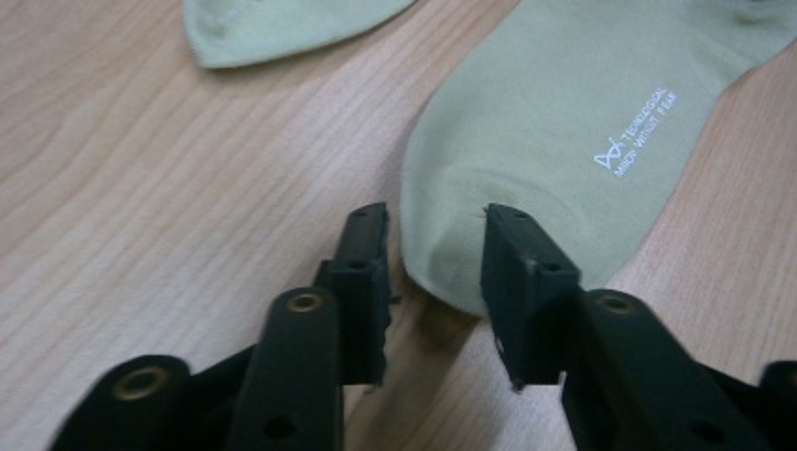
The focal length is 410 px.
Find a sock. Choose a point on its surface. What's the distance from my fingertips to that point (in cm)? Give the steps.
Where the fingertips would meet: pixel (433, 252), depth: about 11.4 cm
Sock: pixel (566, 115), depth: about 13.7 cm
Ahead = object depth - fingertip depth = 13.7 - 11.4 = 2.3 cm
Right of the fingertips: about 4.7 cm
Down from the fingertips: about -4.5 cm
Straight-line distance = sqrt(ahead^2 + right^2 + down^2) = sqrt(2.3^2 + 4.7^2 + (-4.5)^2) = 6.9 cm
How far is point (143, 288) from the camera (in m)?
0.111
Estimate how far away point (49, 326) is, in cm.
10.6
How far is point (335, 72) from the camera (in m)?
0.140
